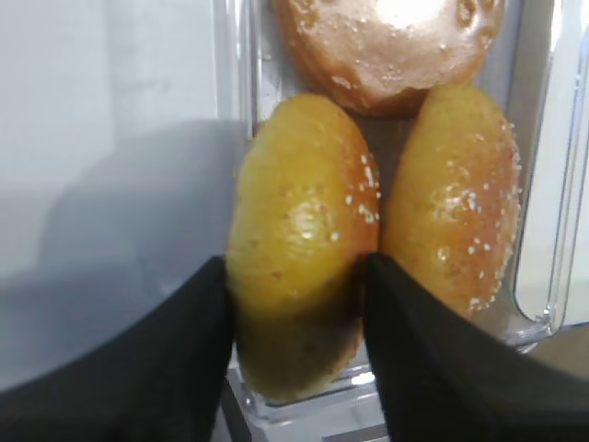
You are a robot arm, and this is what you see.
Prompt: From the camera, how far is the surface at <271, 260>?
Response: Maybe 10.3 centimetres.

Prompt: From the camera, how far is the surface at <254, 34>?
Response: Maybe 17.0 centimetres.

Prompt: From the camera, how far is the surface at <461, 362>?
Response: Maybe 6.8 centimetres.

Prompt: From the camera, how far is the sesame bun located at <300, 222>?
Response: Maybe 10.4 centimetres.

Prompt: From the camera, how far is the surface at <435, 199>?
Response: Maybe 13.4 centimetres.

